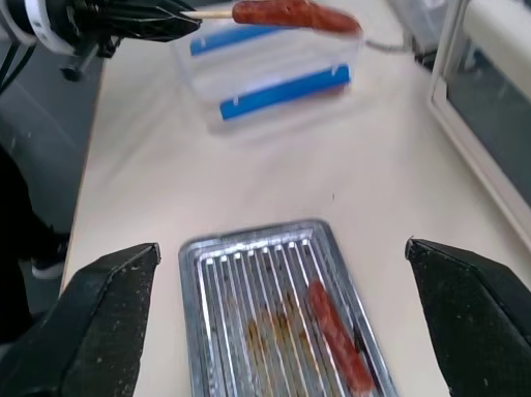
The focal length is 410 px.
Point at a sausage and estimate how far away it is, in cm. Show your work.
Position in the image: (360, 384)
Opposite edges: (309, 287), (365, 393)
Size in the image = √((365 − 309)² + (393 − 287)²) = 120 px
Physical size ≈ 8.9 cm
Distance = focal length × physical size / size in the image = 410 × 8.9 / 120 = 30.4 cm
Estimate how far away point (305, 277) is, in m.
0.35
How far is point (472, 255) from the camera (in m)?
0.08
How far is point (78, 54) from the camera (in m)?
0.32
